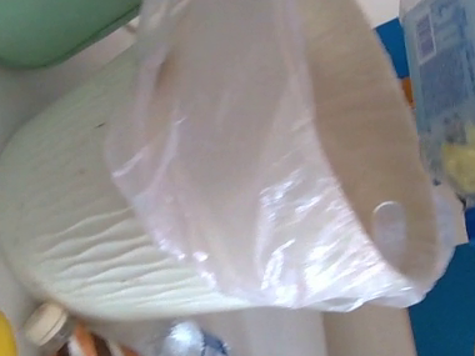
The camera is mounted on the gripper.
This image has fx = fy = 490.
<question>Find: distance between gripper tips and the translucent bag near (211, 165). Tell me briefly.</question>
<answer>The translucent bag near (211, 165) is 16.2 centimeters away.</answer>
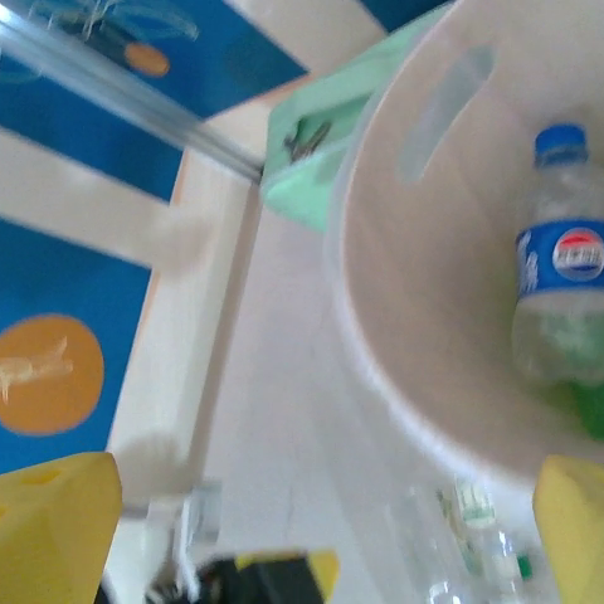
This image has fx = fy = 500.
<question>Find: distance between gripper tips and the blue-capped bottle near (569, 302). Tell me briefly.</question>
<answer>The blue-capped bottle near (569, 302) is 24.3 centimeters away.</answer>
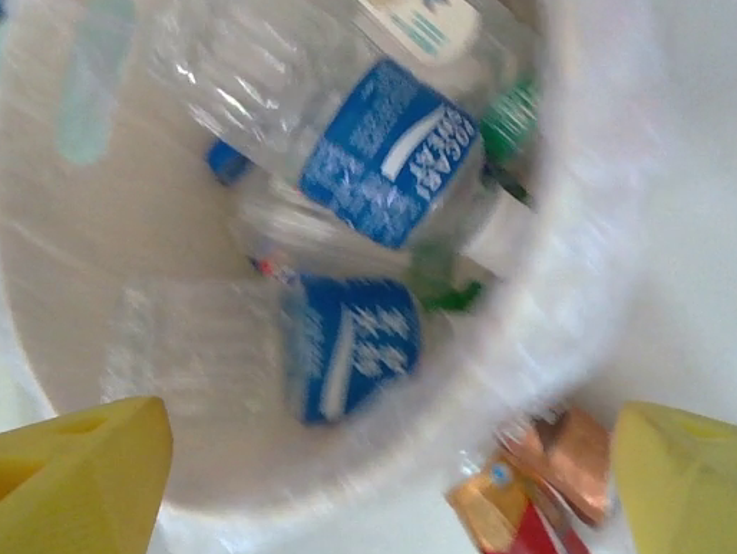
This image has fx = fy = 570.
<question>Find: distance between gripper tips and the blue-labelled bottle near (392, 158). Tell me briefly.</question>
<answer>The blue-labelled bottle near (392, 158) is 12.0 centimeters away.</answer>
